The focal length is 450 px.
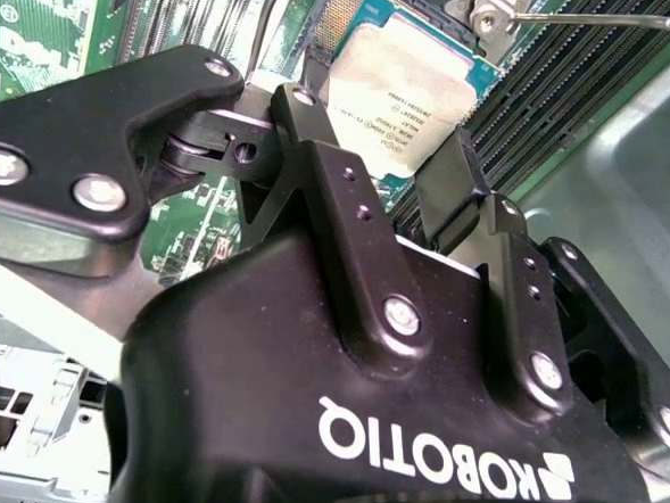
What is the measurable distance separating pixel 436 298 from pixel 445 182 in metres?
0.07

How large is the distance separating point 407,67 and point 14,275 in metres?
0.12

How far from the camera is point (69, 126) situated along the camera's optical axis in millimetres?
76

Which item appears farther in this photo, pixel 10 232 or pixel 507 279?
pixel 507 279

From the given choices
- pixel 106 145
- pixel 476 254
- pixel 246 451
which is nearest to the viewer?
pixel 246 451

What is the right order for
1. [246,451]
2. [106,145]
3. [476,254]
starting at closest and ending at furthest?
1. [246,451]
2. [106,145]
3. [476,254]

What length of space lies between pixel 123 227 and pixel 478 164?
0.382 feet

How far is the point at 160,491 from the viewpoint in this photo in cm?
5.4

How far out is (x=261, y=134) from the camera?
11.7 centimetres

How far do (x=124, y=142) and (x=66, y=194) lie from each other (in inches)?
0.66

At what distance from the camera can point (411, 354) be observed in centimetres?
7.1

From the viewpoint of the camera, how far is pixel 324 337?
0.240 feet

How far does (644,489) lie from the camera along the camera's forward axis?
0.08 metres

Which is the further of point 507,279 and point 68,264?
point 507,279

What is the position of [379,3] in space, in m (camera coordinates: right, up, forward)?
(0.013, 0.074, 0.132)

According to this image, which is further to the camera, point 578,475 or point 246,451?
point 578,475

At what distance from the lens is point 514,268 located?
102mm

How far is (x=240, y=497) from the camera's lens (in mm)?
51

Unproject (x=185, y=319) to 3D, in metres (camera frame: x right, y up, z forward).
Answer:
(-0.021, -0.010, 0.064)

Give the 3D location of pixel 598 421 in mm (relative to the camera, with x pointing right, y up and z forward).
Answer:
(53, -34, 91)

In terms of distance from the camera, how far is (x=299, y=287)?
0.256 ft

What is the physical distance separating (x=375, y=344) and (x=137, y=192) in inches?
1.81

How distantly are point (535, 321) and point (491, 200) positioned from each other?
50 mm
